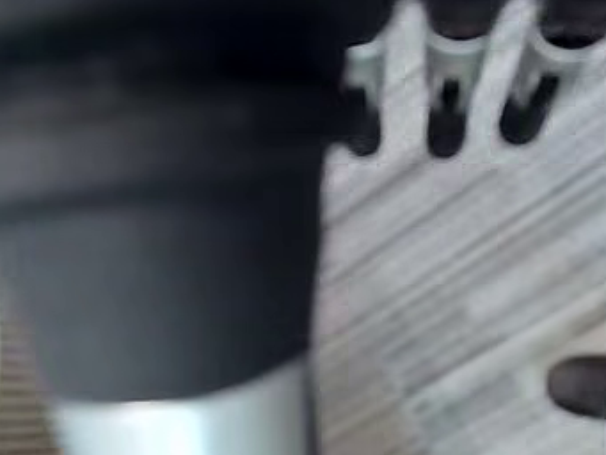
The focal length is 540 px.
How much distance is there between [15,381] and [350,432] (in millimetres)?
346

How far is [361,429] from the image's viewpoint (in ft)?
1.947

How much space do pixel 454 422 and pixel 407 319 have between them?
0.411 ft

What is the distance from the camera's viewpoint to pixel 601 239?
52.7cm

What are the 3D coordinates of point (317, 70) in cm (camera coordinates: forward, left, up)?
(5.1, -0.1, 1.4)

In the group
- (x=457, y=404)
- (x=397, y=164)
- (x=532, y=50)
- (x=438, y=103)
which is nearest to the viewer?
(x=532, y=50)

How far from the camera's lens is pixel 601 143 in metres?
0.555

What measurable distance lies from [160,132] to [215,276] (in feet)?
0.043

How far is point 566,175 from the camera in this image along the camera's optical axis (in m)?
0.564

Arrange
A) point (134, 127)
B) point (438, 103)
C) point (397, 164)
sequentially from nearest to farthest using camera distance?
point (134, 127) → point (438, 103) → point (397, 164)

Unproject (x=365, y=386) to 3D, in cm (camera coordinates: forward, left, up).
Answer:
(60.7, -7.2, -18.6)

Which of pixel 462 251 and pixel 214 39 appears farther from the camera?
pixel 462 251

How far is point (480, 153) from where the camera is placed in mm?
621

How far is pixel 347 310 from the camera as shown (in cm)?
64.7

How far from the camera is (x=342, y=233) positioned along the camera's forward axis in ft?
2.243

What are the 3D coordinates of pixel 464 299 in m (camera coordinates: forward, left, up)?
(0.579, -0.181, -0.080)

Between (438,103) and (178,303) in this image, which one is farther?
(438,103)

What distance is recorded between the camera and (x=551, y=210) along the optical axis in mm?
561

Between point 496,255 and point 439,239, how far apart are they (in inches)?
2.75

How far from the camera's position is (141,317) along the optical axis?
4.9 cm

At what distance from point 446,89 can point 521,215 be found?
18.20 inches

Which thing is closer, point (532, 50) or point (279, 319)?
point (279, 319)

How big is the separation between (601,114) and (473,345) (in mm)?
289
